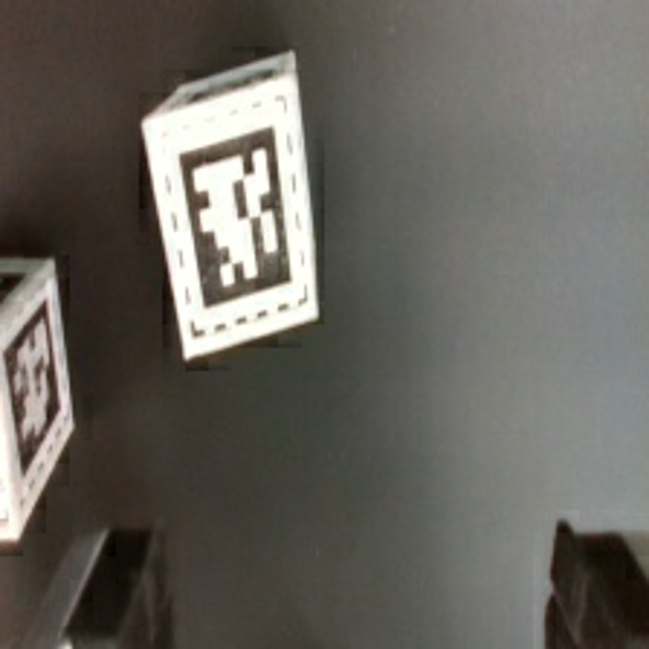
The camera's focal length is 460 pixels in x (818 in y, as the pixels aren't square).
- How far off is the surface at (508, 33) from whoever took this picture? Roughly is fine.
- ~12 centimetres
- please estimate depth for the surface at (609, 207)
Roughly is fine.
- ~13 centimetres
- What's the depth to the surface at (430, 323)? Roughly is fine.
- ~14 centimetres
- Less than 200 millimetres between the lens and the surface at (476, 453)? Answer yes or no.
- yes
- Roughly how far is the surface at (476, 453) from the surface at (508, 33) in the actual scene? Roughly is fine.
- ~7 centimetres
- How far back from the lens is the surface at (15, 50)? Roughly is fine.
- ~12 centimetres
